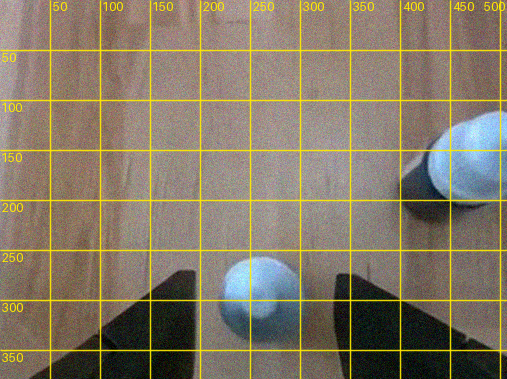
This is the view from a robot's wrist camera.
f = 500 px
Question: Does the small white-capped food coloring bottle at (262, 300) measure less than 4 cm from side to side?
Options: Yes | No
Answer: Yes

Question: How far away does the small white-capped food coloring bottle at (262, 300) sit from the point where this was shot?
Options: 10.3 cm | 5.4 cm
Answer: 10.3 cm

